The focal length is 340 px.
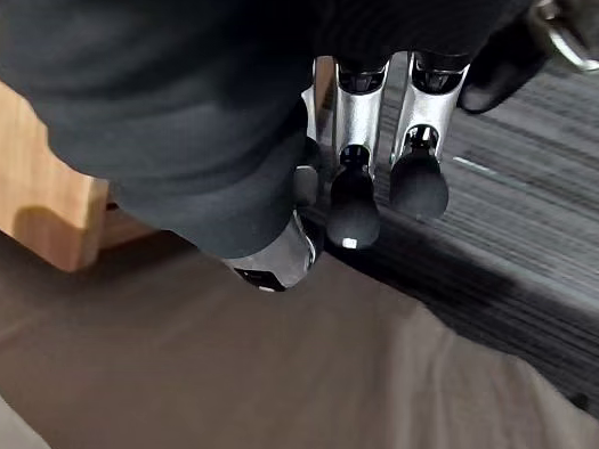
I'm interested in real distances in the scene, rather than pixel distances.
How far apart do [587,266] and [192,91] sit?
0.856m

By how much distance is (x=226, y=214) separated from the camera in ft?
0.255

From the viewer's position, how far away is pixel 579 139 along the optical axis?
628 millimetres

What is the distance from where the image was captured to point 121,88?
0.049 meters

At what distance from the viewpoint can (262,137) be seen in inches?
2.40

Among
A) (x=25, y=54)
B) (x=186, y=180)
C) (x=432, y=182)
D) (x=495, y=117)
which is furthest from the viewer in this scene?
(x=495, y=117)

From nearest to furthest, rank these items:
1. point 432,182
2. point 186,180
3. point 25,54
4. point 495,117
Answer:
point 25,54 → point 186,180 → point 432,182 → point 495,117

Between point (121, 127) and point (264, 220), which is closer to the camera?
point (121, 127)

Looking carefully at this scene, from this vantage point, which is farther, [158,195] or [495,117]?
[495,117]

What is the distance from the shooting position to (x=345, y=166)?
0.129m

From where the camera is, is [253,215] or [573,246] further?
[573,246]

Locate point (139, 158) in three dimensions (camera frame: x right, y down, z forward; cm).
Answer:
(-2.9, -1.2, 6.3)

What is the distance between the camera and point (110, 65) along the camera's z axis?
45 millimetres

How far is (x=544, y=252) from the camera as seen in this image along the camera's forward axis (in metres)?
0.690

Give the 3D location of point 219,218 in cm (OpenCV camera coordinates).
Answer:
(-1.8, -0.1, 7.9)

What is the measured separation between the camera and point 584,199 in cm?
64.8

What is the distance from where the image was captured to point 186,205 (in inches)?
2.98

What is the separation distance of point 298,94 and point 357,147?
7.8cm

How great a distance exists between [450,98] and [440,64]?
0.069ft

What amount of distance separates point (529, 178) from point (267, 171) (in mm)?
753

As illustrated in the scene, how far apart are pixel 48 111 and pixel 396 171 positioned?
0.107 metres

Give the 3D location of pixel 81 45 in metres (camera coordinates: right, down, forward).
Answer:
(-0.027, -0.022, 0.044)
